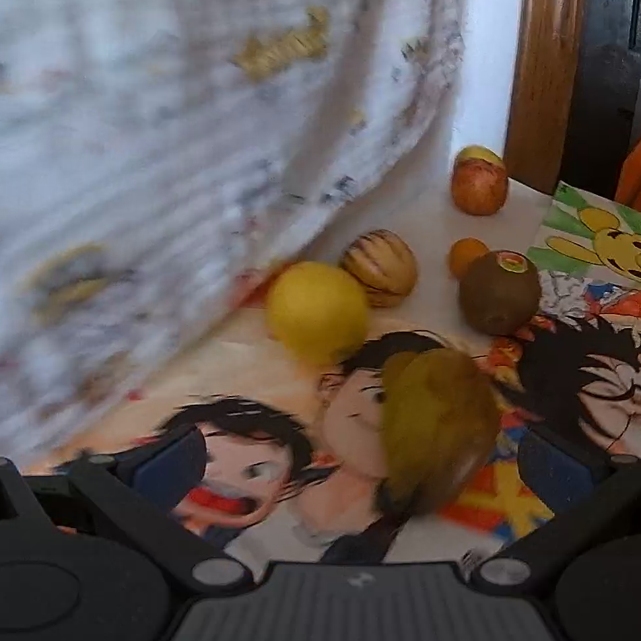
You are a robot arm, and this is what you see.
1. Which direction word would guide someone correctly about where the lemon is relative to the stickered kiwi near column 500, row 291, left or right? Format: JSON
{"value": "left"}
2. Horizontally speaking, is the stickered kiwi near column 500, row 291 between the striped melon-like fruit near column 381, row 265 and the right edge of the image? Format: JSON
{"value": "yes"}
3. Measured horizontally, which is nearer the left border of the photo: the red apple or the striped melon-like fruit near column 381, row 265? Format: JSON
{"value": "the striped melon-like fruit"}
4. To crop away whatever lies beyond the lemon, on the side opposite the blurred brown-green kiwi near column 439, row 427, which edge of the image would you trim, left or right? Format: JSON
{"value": "left"}
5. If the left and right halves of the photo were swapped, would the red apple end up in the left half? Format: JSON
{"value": "yes"}
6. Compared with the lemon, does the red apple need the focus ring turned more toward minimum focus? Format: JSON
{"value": "no"}
